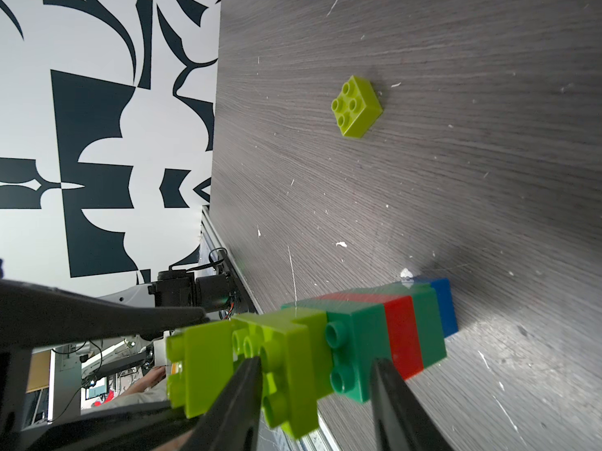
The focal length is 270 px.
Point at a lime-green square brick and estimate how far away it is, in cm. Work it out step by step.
Position in the image: (356, 106)
Edge pixels: (339, 94), (373, 123)
Size in the image = √((373 - 339)² + (123 - 94)²) = 45 px
Physical size ≈ 3.7 cm
Depth = focal length × physical size / size in the image = 270 × 3.7 / 45 = 22.2 cm
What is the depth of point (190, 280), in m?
0.48
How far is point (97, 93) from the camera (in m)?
0.58
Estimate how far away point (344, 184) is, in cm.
26.1
